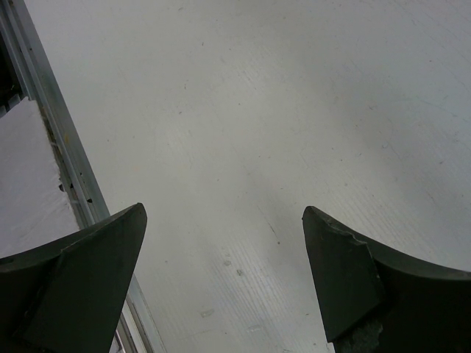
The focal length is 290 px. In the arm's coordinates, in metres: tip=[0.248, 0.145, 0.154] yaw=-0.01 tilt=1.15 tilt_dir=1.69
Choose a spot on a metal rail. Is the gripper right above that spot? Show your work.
Metal rail: pixel (55, 143)
Spot straight below the gripper: (268, 231)
Offset right in the image: about -0.293 m
Offset up in the image: about 0.121 m
Image right, in the arm's axes = (cos(yaw), sin(yaw)) = (cos(-0.01), sin(-0.01)) = (1.000, -0.010)
Image up, in the arm's axes = (-sin(yaw), cos(yaw)) = (0.010, 1.000)
Move = offset right * image right + offset up * image up = -0.293 * (1.000, -0.010) + 0.121 * (0.010, 1.000) = (-0.292, 0.124) m
Goal = tip + move = (0.248, 0.145) + (-0.292, 0.124) = (-0.044, 0.269) m
Distance to move = sqrt((-0.292)^2 + 0.124^2) = 0.317 m
Lined up (within 0.02 m)? 0.317 >= 0.02, so no
